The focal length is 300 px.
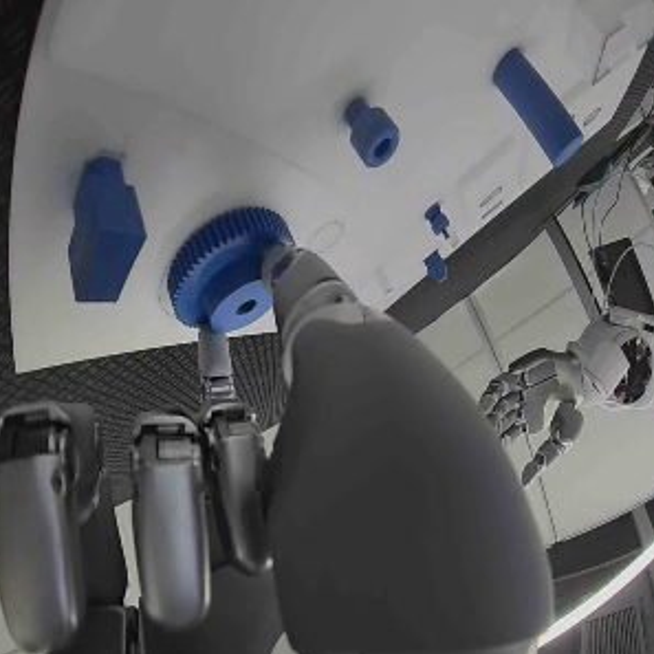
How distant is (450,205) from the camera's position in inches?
9.54

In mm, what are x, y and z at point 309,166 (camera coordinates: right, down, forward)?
(-6, -55, 122)

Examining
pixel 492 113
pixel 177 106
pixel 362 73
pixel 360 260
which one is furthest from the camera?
pixel 360 260

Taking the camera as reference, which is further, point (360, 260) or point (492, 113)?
point (360, 260)

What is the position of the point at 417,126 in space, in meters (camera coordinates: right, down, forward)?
(0.045, -0.079, 0.134)

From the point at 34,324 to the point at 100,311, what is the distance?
31 mm

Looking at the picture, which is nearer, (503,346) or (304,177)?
(304,177)

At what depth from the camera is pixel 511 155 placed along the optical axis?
0.706 ft

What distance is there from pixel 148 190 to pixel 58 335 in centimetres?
7.3

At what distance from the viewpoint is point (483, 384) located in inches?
58.20

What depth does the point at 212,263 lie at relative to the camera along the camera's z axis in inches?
4.45

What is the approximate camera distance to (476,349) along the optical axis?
1498 millimetres

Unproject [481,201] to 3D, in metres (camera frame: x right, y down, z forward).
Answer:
(0.147, -0.098, 0.261)

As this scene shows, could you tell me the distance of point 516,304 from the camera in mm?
1355

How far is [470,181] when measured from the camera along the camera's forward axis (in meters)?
0.218

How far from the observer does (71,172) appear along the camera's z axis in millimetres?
61

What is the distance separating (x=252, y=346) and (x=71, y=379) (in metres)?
0.159

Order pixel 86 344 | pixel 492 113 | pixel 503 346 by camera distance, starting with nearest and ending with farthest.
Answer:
pixel 86 344, pixel 492 113, pixel 503 346

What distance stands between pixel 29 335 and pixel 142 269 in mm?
56

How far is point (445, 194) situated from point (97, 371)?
26.1 cm

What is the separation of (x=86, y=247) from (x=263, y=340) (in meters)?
0.214

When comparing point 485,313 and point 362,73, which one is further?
point 485,313

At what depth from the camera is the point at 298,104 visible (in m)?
0.093
